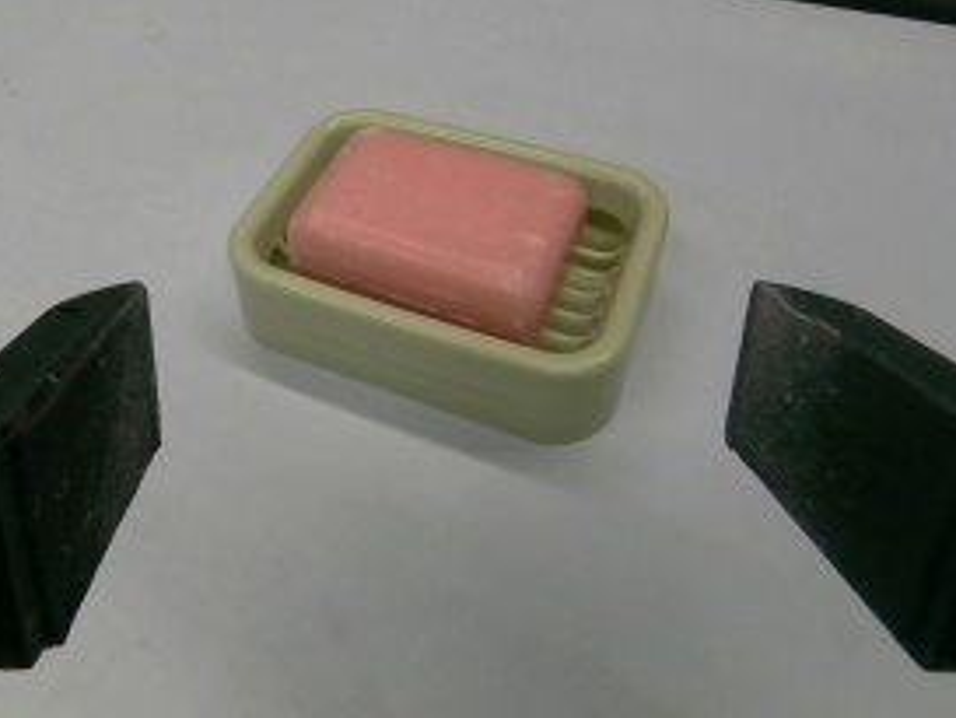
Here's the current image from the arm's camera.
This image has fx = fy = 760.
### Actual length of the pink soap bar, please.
I'd say 0.074m.

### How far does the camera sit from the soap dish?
Close to 0.202m.

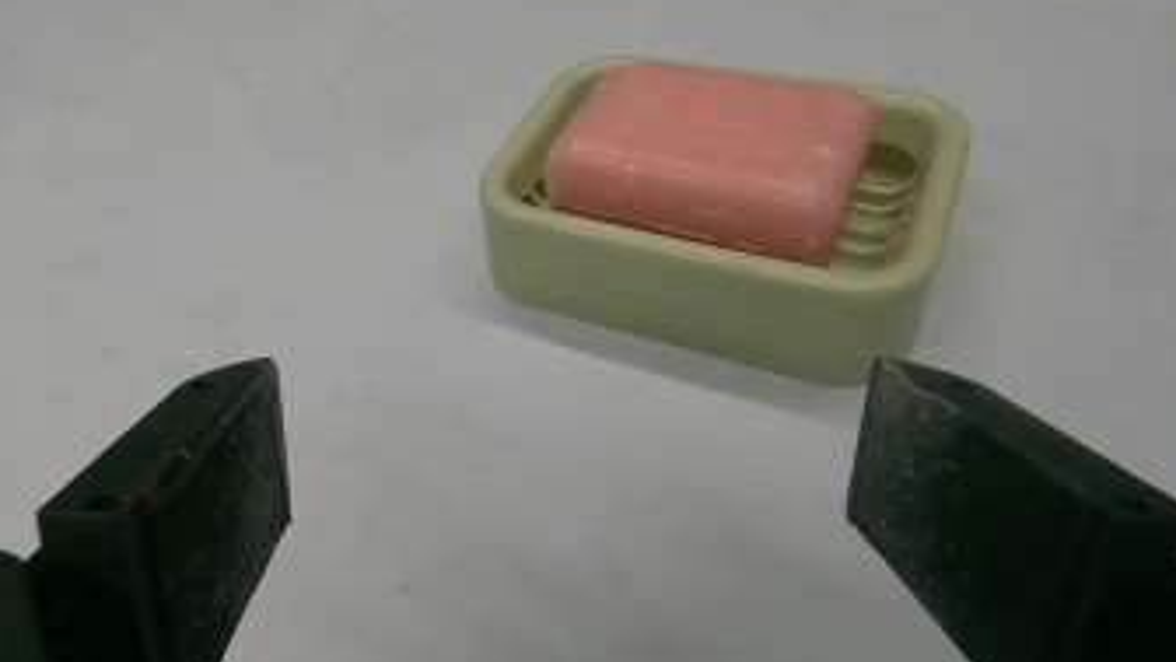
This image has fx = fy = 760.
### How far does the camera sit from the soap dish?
Close to 0.185m.

